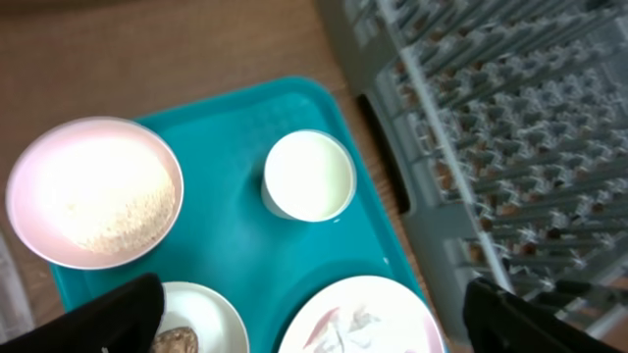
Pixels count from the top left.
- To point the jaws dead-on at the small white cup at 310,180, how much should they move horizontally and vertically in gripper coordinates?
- Go 0.4 centimeters left and 5.3 centimeters down.
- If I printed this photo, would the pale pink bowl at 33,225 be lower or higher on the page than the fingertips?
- The pale pink bowl at 33,225 is higher in the photo.
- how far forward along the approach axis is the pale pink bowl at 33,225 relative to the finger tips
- Something like 12.6 centimeters.
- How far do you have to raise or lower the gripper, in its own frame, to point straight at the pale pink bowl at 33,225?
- Go 6.5 centimeters down.
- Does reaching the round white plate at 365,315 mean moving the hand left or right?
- I'd say right.
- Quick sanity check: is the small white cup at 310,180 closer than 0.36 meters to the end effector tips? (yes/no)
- Yes
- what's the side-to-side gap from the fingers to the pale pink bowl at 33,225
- Probably 21.2 centimeters left.
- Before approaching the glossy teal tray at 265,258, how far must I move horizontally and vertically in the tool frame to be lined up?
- Shift 5.0 centimeters left and 14.2 centimeters down.
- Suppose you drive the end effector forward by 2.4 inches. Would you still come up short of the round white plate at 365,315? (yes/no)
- Yes
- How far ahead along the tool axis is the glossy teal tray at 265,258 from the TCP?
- 18.2 centimeters from the fingertips.
